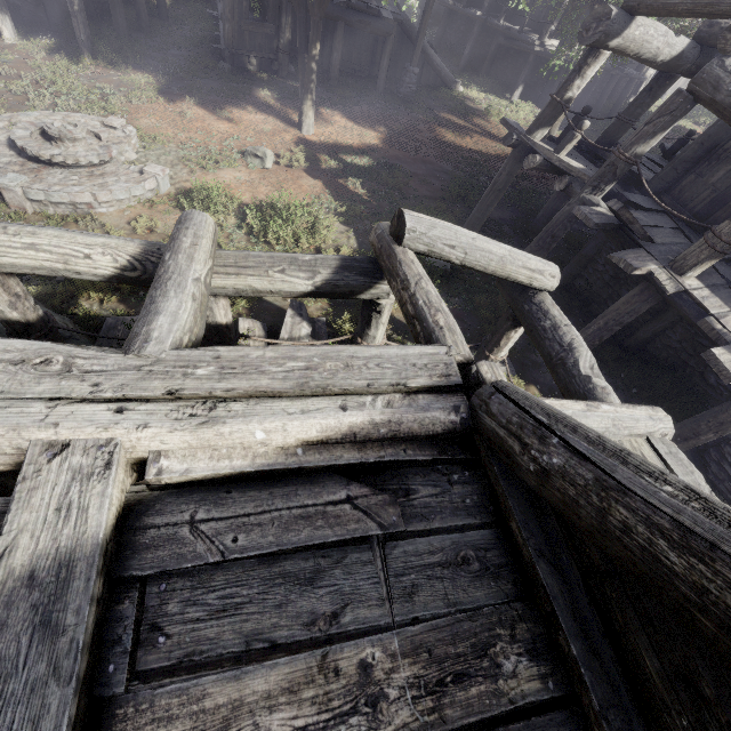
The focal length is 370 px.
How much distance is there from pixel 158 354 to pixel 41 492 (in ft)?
2.90

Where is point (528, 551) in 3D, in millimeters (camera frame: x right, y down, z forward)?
(905, 1032, 2033)

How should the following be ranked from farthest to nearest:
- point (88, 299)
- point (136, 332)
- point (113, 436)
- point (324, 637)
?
point (88, 299)
point (136, 332)
point (113, 436)
point (324, 637)

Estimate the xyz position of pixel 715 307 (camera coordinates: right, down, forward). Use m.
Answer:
(5.46, -0.90, 5.70)

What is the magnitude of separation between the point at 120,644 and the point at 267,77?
19714 mm

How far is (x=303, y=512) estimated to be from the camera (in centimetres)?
200

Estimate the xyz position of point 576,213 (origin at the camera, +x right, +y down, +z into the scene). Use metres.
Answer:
(3.77, -2.73, 6.54)

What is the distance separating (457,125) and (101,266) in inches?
697

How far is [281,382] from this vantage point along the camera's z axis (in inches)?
91.1

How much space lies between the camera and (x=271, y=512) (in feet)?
6.46

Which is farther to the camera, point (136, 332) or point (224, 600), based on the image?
point (136, 332)

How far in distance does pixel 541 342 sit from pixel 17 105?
14.9 m

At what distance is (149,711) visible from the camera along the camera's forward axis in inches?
57.4

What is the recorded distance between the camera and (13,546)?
5.04 ft

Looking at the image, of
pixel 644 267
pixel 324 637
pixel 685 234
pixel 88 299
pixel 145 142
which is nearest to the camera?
pixel 324 637

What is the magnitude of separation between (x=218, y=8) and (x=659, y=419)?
26660 mm

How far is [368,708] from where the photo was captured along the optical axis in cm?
159

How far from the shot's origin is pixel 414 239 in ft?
12.9

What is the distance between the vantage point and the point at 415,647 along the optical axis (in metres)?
1.77

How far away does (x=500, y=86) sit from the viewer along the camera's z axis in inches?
890

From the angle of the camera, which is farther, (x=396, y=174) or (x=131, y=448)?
(x=396, y=174)

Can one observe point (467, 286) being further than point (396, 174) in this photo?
No

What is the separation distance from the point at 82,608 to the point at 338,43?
20.4m
